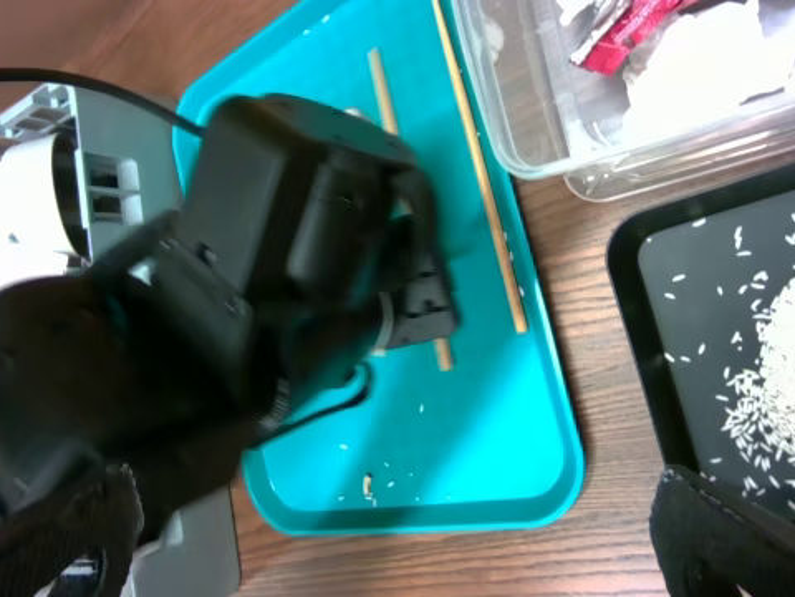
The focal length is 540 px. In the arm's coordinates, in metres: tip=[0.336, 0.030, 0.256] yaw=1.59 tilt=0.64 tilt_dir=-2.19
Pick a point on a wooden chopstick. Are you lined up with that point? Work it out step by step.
Wooden chopstick: pixel (487, 191)
Going straight down, the gripper lands at: (622, 332)
Offset right in the picture ≈ -0.085 m
Offset up in the picture ≈ 0.088 m
Picture right, in the arm's axes = (cos(yaw), sin(yaw)) = (cos(1.59), sin(1.59)) = (-0.019, 1.000)
Picture up, in the arm's axes = (-sin(yaw), cos(yaw)) = (-1.000, -0.019)
Move = offset right × picture right + offset up × picture up = -0.085 × (-0.019, 1.000) + 0.088 × (-1.000, -0.019) = (-0.086, -0.087) m
Target = tip + move = (0.336, 0.030) + (-0.086, -0.087) = (0.250, -0.057) m
Distance to move = √((-0.086)² + (-0.087)²) = 0.122 m
Lined up (within 0.02 m)? 0.122 ≥ 0.02, so no
